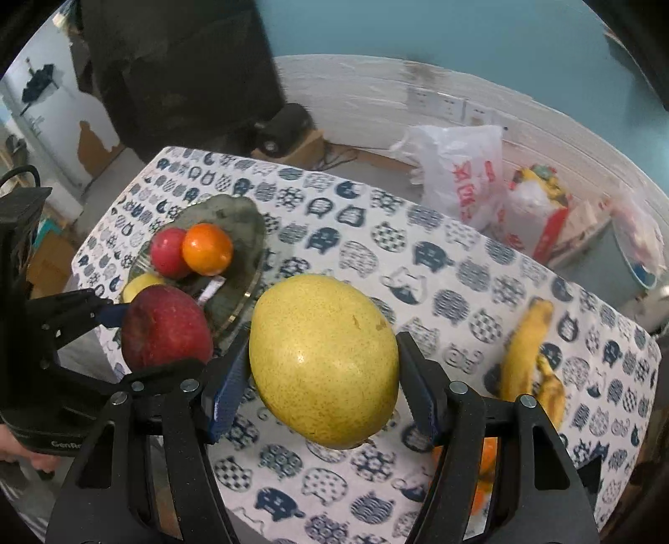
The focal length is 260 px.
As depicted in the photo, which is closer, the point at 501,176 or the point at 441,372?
the point at 441,372

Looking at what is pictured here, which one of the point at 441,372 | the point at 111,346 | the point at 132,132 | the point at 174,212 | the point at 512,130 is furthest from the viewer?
the point at 132,132

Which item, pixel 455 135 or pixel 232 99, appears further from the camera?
pixel 232 99

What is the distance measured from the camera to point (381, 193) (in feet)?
1.002

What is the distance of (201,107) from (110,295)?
0.616m

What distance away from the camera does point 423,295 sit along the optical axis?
0.256 m

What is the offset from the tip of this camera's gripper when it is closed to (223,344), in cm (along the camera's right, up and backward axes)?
(-11.1, -4.4, -13.1)

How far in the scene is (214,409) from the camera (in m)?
0.067

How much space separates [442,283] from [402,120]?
66.0 cm

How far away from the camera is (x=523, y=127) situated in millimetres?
447

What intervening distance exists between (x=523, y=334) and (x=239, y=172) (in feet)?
1.493

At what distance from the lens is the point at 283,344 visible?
91mm

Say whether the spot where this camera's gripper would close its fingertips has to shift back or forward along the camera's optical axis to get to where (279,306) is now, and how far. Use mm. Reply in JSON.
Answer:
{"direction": "back", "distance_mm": 28}

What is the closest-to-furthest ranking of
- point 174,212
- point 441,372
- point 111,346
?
1. point 441,372
2. point 111,346
3. point 174,212

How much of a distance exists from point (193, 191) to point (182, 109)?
1.294 feet

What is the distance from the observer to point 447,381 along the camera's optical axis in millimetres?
77

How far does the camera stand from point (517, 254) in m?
0.236

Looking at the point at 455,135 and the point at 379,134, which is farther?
the point at 379,134

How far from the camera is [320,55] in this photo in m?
0.618

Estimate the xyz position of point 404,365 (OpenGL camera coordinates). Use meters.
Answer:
(0.032, -0.038, -0.096)

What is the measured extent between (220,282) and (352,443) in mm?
271

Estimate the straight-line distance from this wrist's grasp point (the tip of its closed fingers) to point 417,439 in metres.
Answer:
0.165

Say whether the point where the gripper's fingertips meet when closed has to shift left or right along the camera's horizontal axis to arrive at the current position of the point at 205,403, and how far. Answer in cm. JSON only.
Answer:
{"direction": "left", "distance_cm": 3.9}

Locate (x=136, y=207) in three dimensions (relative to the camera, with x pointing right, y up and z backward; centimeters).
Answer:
(-42.1, 14.2, -45.7)

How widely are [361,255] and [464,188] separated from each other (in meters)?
0.477

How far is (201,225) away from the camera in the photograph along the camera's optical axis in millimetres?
287

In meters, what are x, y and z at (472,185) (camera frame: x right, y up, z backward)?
(0.384, 0.222, -0.561)
